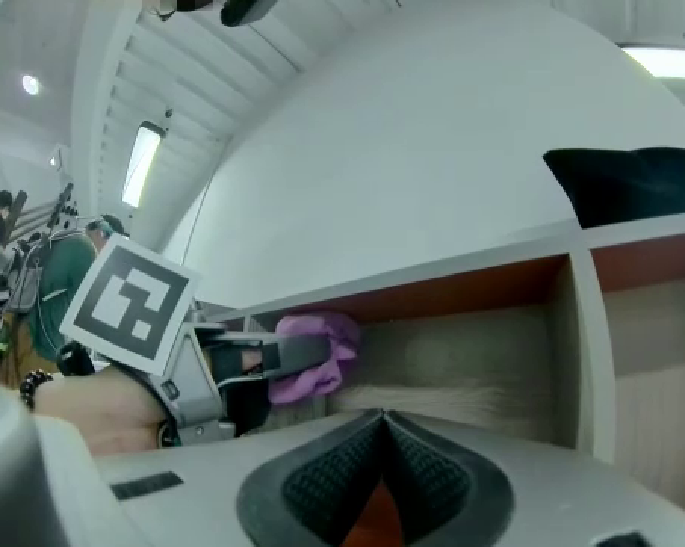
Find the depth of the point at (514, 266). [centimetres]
10.8 centimetres
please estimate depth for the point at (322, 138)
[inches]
24.2 inches
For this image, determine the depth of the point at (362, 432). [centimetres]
7.9 centimetres
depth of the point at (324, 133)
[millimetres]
623 millimetres
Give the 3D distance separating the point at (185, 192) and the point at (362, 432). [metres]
3.378 metres
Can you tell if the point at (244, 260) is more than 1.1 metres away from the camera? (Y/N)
N
